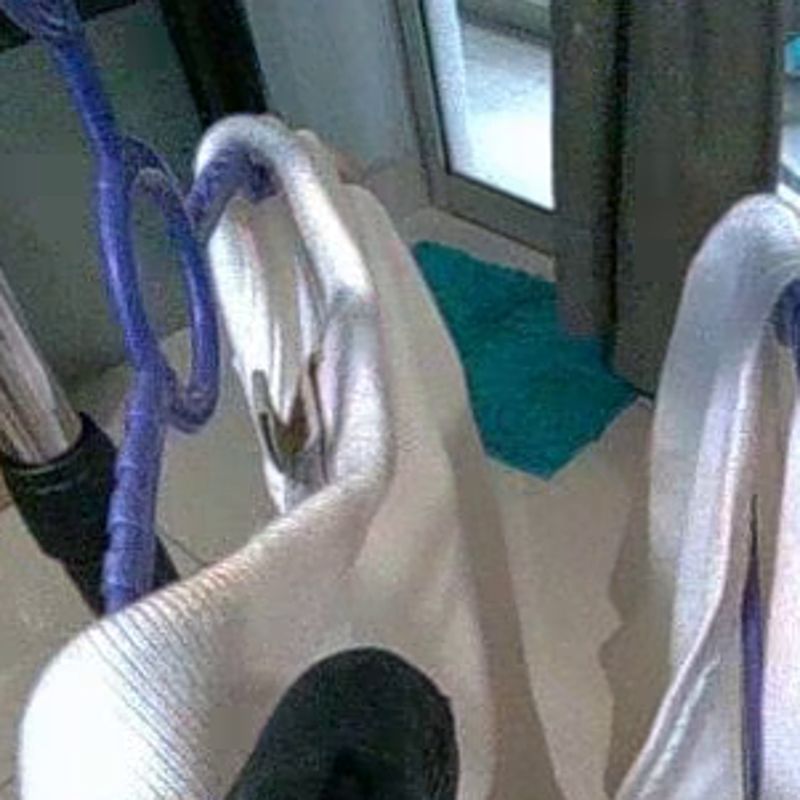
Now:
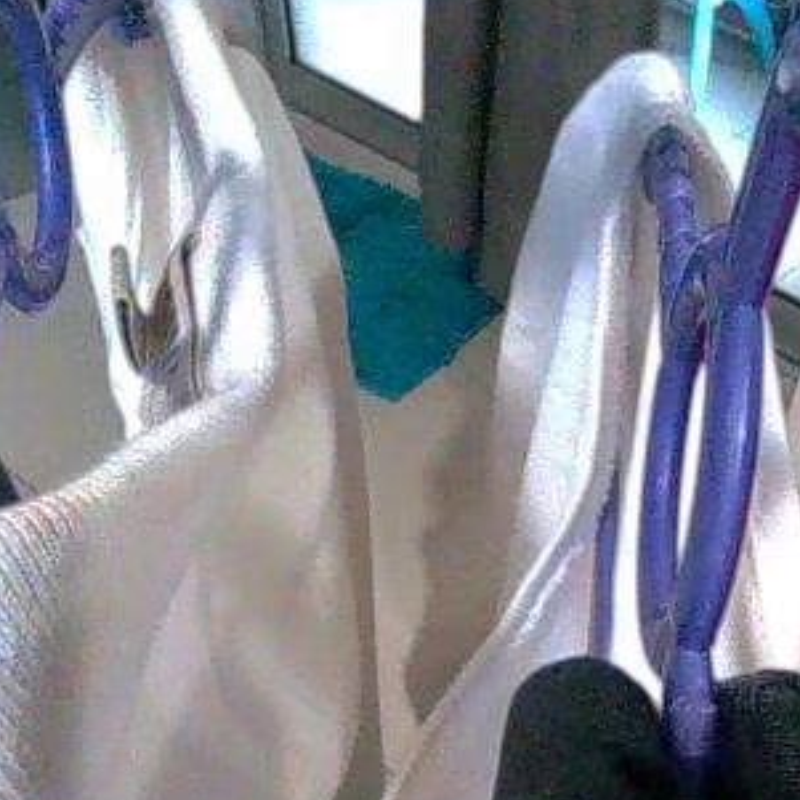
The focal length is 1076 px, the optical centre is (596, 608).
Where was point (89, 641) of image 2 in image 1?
moved
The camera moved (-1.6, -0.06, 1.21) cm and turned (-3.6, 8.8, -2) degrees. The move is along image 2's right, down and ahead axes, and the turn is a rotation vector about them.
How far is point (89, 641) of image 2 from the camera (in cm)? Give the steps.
Match in image 1: it moved, so can't triangulate
Depth ≈ 10.3 cm
